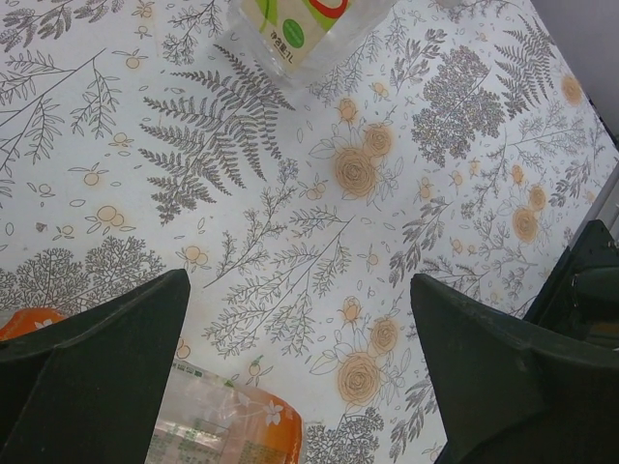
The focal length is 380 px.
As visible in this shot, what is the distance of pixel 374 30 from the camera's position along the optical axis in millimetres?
359

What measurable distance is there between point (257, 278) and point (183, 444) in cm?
11.7

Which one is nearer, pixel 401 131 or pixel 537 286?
pixel 401 131

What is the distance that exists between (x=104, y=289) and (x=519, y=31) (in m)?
0.53

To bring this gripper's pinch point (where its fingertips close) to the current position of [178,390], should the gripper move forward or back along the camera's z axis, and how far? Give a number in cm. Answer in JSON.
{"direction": "forward", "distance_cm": 5.5}

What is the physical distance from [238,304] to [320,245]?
81 millimetres

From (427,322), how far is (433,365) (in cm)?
1.4

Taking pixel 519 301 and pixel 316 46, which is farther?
pixel 519 301

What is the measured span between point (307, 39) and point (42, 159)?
0.18 metres

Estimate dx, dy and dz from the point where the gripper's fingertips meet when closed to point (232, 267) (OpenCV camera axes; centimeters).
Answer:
(-4.9, 0.5, 12.4)

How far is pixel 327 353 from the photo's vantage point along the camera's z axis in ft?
0.97

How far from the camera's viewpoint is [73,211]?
23.6 cm

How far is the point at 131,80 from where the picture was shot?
0.26 metres

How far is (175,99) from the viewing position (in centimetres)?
27.2

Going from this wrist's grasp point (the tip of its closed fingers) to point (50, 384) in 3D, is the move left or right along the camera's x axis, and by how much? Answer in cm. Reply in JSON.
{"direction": "left", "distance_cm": 4.6}

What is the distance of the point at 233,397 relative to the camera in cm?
21.8

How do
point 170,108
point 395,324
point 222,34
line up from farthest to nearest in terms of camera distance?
point 395,324, point 222,34, point 170,108

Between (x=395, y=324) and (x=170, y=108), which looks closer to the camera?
(x=170, y=108)

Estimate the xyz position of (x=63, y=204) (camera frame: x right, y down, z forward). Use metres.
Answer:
(-0.149, -0.019, 0.234)

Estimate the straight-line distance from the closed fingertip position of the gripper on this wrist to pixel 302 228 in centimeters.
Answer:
15.3

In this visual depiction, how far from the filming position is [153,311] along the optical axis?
0.12 metres

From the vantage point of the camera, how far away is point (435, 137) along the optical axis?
0.37 meters

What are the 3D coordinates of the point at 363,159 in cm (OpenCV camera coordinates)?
(5.4, -6.6, 33.3)

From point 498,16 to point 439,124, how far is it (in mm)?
185

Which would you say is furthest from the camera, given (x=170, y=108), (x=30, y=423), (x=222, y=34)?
(x=222, y=34)

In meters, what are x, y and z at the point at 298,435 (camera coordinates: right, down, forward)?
(-0.002, 0.118, 0.222)

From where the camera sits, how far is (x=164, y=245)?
0.26 metres
